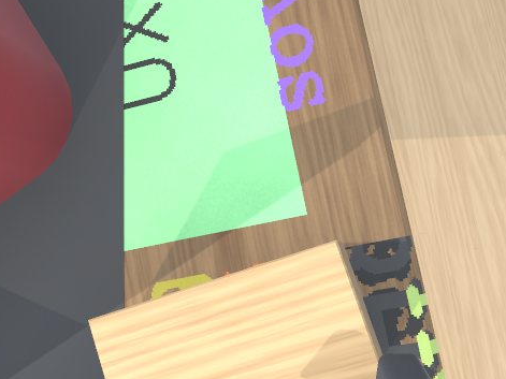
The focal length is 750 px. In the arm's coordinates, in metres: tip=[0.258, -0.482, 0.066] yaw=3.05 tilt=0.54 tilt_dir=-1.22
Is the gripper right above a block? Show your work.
Block: at (237, 347)
Where the gripper would land: (218, 349)
Offset right in the picture ≈ 0.005 m
Offset up in the picture ≈ 0.001 m
Picture right, in the arm's axes = (cos(yaw), sin(yaw)) = (cos(3.05), sin(3.05)) = (-0.996, 0.091)
Picture up, in the arm's axes = (-sin(yaw), cos(yaw)) = (-0.091, -0.996)
Move = offset right * picture right + offset up * picture up = 0.005 * (-0.996, 0.091) + 0.001 * (-0.091, -0.996) = (-0.005, -0.001) m
Goal = tip + move = (0.258, -0.482) + (-0.005, -0.001) = (0.253, -0.483) m
Length of the move = sqrt((-0.005)^2 + (-0.001)^2) = 0.005 m
Lined up (within 0.02 m)? 0.005 < 0.02, so yes
